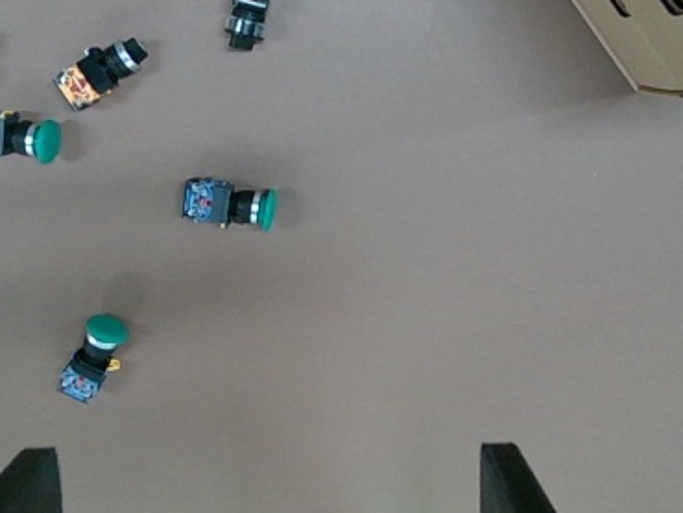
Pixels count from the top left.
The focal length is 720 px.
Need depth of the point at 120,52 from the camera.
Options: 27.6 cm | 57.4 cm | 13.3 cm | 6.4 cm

57.4 cm

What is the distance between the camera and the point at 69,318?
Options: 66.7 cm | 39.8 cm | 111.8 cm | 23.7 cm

66.7 cm

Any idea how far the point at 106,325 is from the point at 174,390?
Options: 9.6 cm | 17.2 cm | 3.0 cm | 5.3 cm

9.6 cm

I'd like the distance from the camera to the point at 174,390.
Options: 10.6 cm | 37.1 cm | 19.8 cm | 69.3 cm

69.3 cm

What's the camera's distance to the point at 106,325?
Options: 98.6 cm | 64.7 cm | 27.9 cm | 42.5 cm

64.7 cm

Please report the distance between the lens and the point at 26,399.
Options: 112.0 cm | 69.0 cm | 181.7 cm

69.0 cm

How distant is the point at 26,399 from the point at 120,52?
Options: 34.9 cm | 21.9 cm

34.9 cm

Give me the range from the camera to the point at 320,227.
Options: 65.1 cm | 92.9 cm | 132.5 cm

65.1 cm

